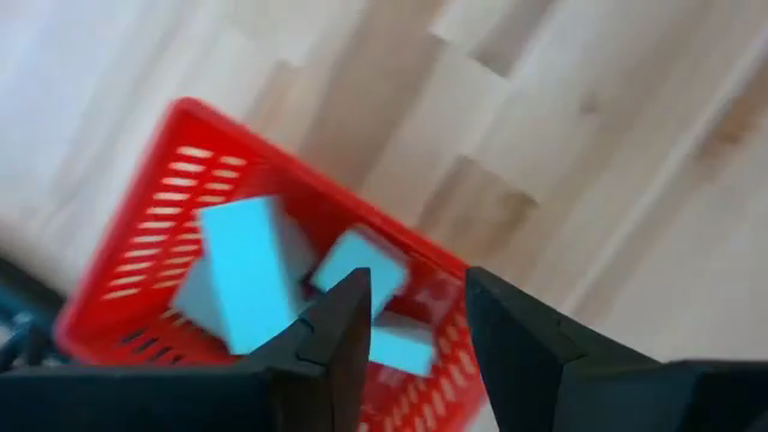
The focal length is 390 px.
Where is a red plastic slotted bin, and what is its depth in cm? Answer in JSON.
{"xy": [211, 166], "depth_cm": 16.9}
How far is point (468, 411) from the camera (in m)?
0.138
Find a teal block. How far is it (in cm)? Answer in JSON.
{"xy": [257, 250], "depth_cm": 14.9}
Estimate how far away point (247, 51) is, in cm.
19.1
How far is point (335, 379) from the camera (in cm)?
6.3
